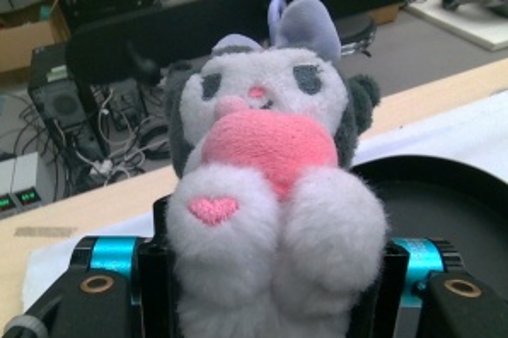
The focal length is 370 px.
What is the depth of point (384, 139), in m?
0.38
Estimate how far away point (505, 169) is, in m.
0.33
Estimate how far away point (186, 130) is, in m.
0.09
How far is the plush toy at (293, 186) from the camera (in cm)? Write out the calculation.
Physical size ~ 3.6 cm
Edge pixels: (174, 194), (359, 182)
Size in pixels = sqrt((359 - 174)**2 + (194 - 182)**2) = 185 px
Distance = focal length * physical size / size in pixels = 370 * 3.6 / 185 = 7.2 cm
